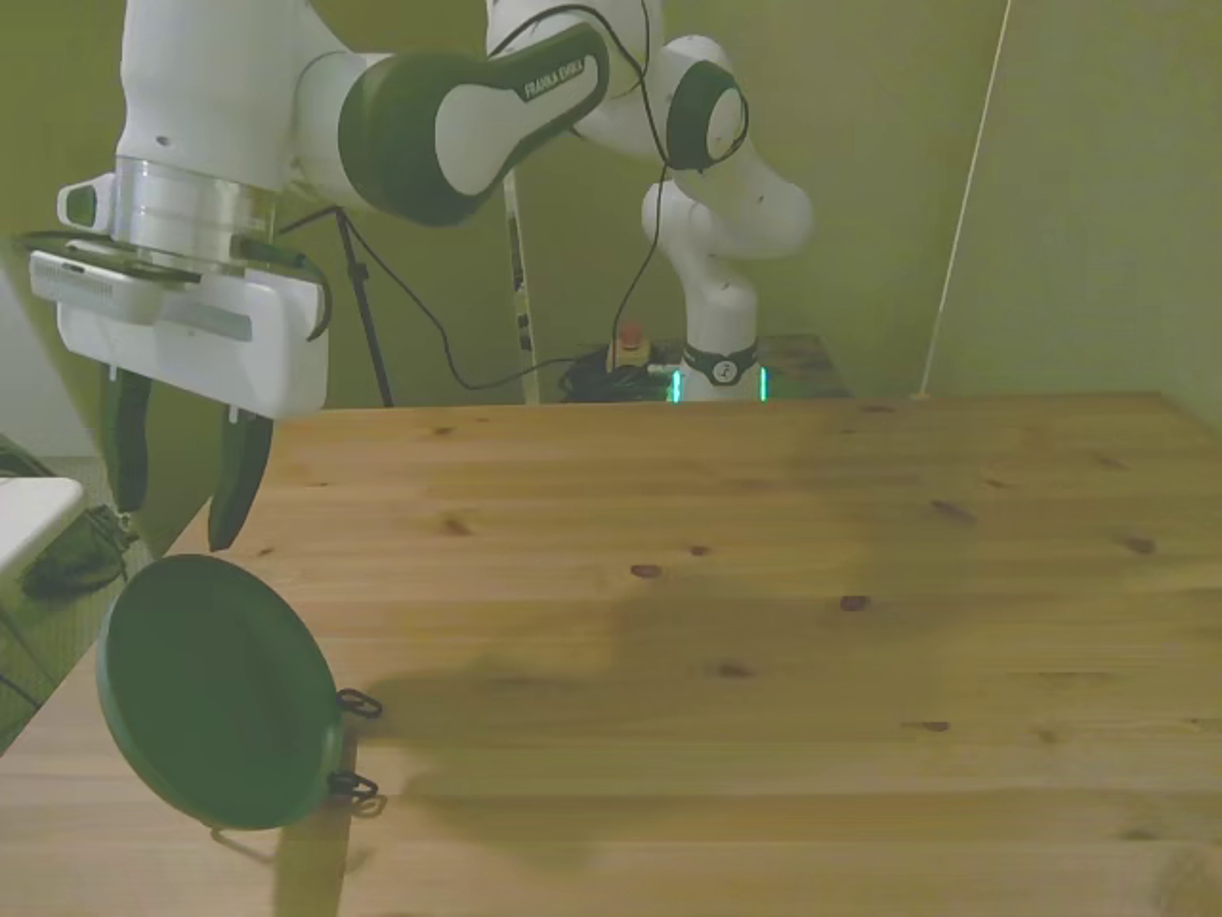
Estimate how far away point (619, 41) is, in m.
0.64
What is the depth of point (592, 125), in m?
0.78
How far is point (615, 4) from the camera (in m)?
0.63
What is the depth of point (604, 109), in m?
0.76
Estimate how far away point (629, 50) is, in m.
0.65
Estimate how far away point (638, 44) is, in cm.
66.3
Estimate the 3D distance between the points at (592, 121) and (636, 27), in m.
0.13
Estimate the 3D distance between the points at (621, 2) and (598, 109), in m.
0.13
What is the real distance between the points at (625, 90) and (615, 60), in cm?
8.8
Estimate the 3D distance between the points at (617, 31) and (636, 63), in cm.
5.2
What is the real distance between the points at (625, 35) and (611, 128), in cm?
13.0
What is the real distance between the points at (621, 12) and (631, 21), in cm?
1.4
